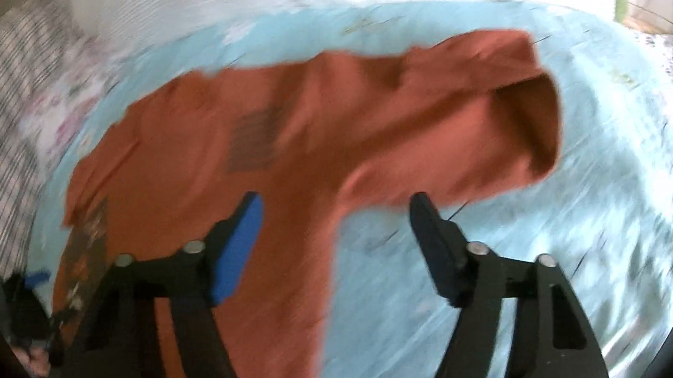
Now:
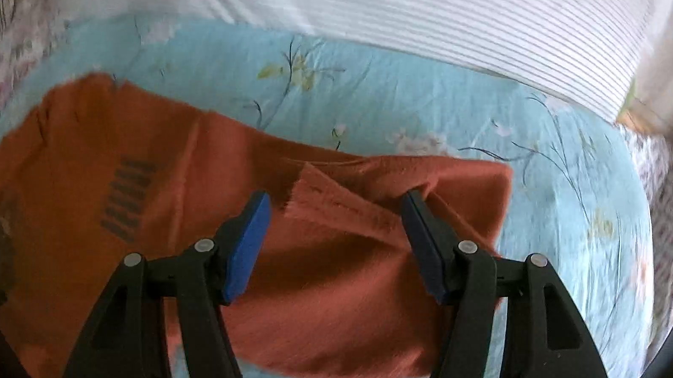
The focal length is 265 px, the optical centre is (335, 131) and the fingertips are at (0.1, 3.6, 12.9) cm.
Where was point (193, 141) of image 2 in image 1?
[311, 76]
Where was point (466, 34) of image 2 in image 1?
out of view
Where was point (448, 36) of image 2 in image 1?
out of view
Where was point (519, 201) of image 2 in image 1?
[548, 63]
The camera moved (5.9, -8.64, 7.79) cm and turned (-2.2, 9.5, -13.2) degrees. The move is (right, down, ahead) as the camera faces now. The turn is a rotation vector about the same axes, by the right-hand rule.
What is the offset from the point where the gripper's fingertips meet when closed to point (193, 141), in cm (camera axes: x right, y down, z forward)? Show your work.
In image 1: (311, 76)
Lens distortion: too large to triangulate
Estimated depth ≈ 18.0 cm
Right of the camera ≈ -10.7 cm
Down from the camera ≈ 0.8 cm
Offset = (right, down, depth) - fingertips = (-10.7, 0.8, 18.0) - (0.1, 3.6, 12.9) = (-10.8, -2.8, 5.1) cm
Between the fingers? no
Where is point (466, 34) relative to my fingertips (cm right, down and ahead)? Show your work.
In image 1: out of view, so can't triangulate
Estimated depth ≈ 25.8 cm
Right of the camera ≈ 14.8 cm
Down from the camera ≈ -11.0 cm
Offset = (right, down, depth) - fingertips = (14.8, -11.0, 25.8) - (0.1, 3.6, 12.9) = (14.7, -14.6, 12.9) cm
Between the fingers? no
